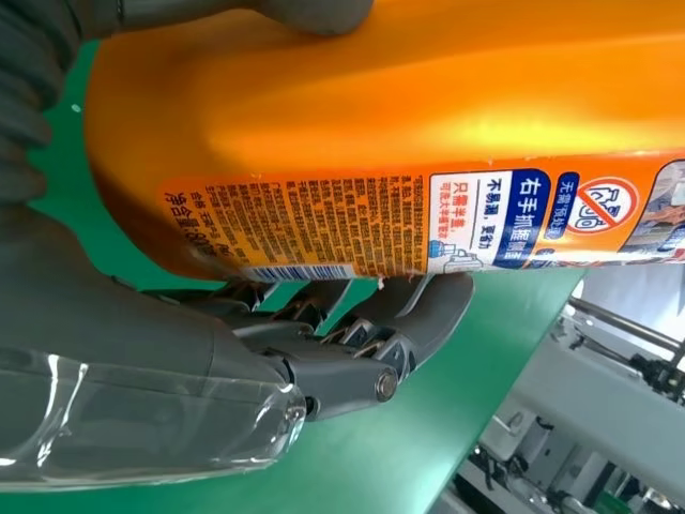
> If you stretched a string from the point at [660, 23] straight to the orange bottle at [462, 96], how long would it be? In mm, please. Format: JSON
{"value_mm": 37}
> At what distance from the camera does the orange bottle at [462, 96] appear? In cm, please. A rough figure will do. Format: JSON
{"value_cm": 9}
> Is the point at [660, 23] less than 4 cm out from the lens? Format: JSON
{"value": false}
